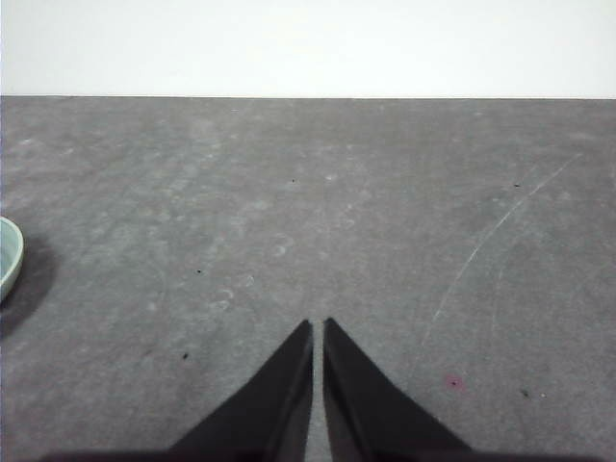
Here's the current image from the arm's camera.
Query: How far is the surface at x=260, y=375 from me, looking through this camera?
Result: Approx. 90 millimeters
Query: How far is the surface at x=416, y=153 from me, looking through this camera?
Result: Approx. 513 millimeters
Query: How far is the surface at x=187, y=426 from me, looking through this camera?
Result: Approx. 228 millimeters
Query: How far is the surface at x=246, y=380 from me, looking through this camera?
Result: Approx. 251 millimeters
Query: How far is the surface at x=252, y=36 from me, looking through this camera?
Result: Approx. 658 millimeters
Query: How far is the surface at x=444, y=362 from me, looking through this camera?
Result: Approx. 259 millimeters
